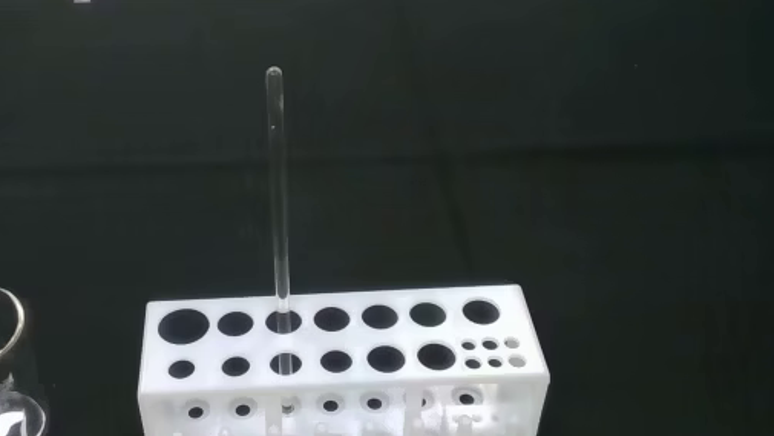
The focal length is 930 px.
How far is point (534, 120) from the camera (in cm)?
84.8
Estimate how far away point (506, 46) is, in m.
0.94
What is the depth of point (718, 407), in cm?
60.9
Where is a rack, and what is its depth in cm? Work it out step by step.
Position in the image: (330, 419)
Edge pixels: (142, 418), (544, 396)
Size in the image = sqrt((544 - 142)**2 + (418 - 396)**2) = 403 px
True size ~ 22.6 cm
Depth = focal length * true size / size in the image = 930 * 22.6 / 403 = 52.2 cm
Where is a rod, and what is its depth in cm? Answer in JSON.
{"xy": [279, 197], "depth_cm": 50.8}
